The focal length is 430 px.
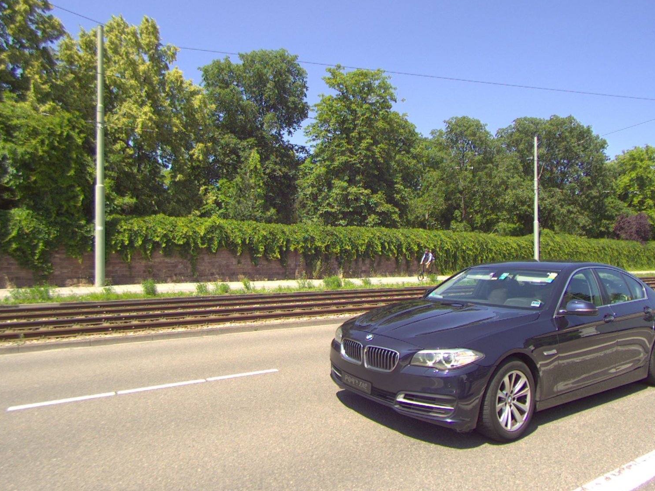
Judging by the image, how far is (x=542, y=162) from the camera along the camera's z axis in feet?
168

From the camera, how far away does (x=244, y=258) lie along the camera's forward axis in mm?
21857

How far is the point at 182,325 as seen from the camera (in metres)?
9.05

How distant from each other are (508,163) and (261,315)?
39156 mm

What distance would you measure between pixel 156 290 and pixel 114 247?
16.5 feet

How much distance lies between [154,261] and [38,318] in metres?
9.51

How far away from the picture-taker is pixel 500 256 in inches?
1304

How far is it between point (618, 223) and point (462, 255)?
1098 inches

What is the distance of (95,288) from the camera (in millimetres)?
15900

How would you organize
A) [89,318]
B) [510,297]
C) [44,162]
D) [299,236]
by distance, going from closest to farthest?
1. [510,297]
2. [89,318]
3. [44,162]
4. [299,236]

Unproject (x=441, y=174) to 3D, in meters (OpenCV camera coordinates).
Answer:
(12.63, -7.55, 48.82)

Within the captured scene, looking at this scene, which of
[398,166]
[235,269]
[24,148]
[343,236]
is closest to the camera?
[24,148]

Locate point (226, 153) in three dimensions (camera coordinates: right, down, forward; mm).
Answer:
(-7364, -6430, 30984)

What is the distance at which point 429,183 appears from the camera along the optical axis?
5100 centimetres

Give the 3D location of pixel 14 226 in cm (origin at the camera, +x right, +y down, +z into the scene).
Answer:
(-1208, -69, 1606)

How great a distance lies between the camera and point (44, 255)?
16819 millimetres

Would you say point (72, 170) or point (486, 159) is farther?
point (486, 159)

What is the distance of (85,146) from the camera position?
783 inches

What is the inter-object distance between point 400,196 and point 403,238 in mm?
5217

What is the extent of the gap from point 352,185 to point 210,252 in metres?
11.3

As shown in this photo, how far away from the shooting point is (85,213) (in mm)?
18515

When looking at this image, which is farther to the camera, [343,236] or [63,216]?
[343,236]

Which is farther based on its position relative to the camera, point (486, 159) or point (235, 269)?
point (486, 159)
